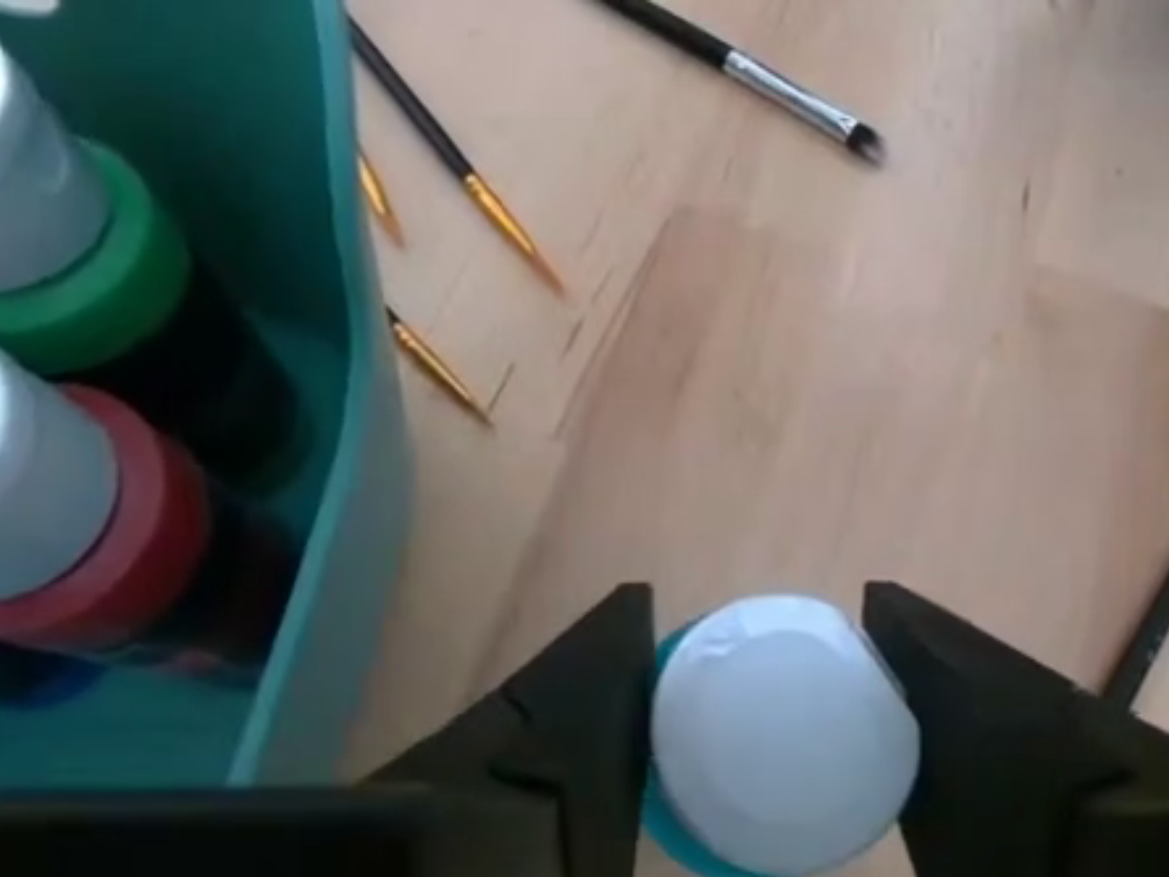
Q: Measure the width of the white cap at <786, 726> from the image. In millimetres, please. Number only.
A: 26
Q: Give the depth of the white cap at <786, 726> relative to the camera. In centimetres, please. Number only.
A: 8.5
